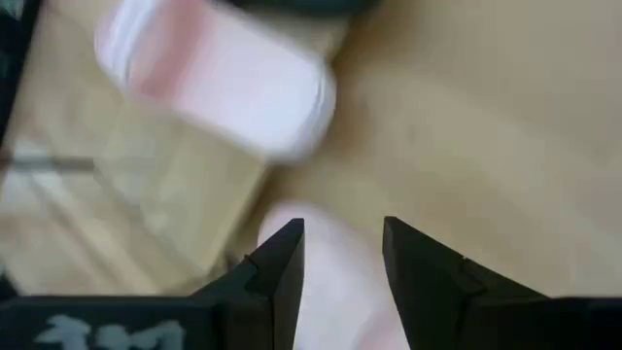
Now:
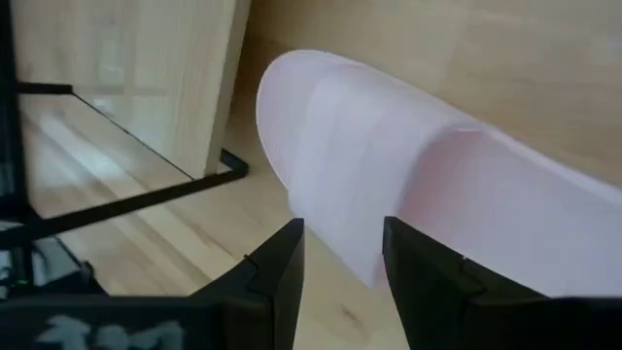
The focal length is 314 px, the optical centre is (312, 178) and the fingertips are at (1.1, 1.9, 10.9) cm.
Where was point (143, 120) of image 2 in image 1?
[161, 217]
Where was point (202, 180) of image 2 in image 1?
[206, 276]
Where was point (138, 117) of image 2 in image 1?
[156, 213]
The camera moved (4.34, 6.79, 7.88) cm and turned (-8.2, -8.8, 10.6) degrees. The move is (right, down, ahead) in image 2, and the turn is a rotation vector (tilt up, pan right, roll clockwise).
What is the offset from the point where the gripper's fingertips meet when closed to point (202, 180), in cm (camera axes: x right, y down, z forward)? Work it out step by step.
Same point in image 1: (206, 276)
Lens distortion: small
Corrected for the turn = (206, 276) rotated by (8.2, 8.8, -10.6) degrees = (274, 238)
Parallax in x = 274 − 202 = 72 px
Pixels from centre = 274 − 312 = -38 px
Depth = (focal length × move right − pixels from centre × move ahead) ÷ parallax = (314 × 4.34 − (-38) × 7.88) ÷ 72 = (1362.76 − (-299.44)) ÷ 72 = 1662.2 ÷ 72 = 23.1 cm
Right of the camera = (x − centre x) × depth ÷ focal length = (202 − 312) × 23.1 ÷ 314 = -8.1 cm
Down from the camera = (y − centre y) × depth ÷ focal length = (180 − 178) × 23.1 ÷ 314 = 0.1 cm
Offset = (right, down, depth) − fingertips = (-8.1, 0.1, 23.1) − (1.1, 1.9, 10.9) = (-9.2, -1.8, 12.2) cm
Between the fingers? no
